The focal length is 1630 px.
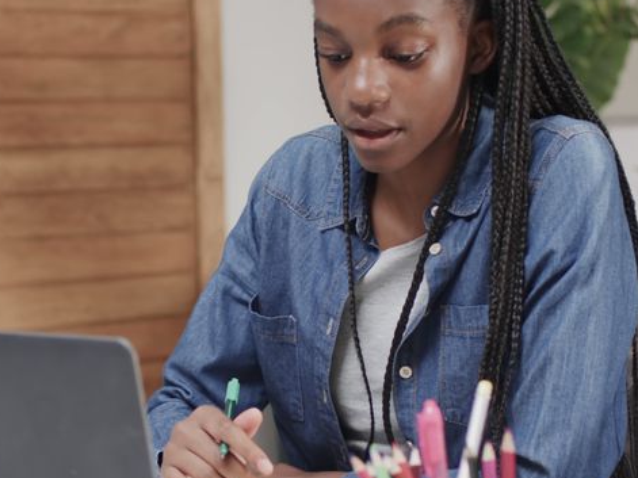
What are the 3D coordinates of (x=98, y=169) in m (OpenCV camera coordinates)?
(-0.49, -0.15, 3.57)

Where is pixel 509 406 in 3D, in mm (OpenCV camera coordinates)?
(174, 153, 1496)

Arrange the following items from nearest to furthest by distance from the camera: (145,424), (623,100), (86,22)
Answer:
(145,424) → (86,22) → (623,100)

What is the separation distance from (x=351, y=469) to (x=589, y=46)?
7.79 feet

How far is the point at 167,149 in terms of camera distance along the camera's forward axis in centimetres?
367

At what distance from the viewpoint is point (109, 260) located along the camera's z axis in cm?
360

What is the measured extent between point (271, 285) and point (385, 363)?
7.3 inches

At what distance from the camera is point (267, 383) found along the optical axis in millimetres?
1740

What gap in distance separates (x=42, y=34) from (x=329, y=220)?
1.90 metres

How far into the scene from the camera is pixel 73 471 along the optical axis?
0.93m

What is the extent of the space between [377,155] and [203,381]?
360mm

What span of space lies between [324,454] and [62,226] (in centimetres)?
194

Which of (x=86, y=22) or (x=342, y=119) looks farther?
(x=86, y=22)

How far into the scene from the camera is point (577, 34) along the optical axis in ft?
12.5

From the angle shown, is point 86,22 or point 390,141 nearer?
point 390,141

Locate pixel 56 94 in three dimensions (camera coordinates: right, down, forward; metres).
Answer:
(-0.56, -0.31, 3.48)

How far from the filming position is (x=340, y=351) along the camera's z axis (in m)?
1.65

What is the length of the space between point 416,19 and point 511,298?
0.89 ft

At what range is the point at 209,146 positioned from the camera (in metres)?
3.71

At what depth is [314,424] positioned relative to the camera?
65.9 inches

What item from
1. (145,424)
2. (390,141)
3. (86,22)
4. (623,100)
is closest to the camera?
(145,424)

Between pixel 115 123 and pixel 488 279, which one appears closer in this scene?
pixel 488 279

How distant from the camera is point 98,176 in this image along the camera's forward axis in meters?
3.57
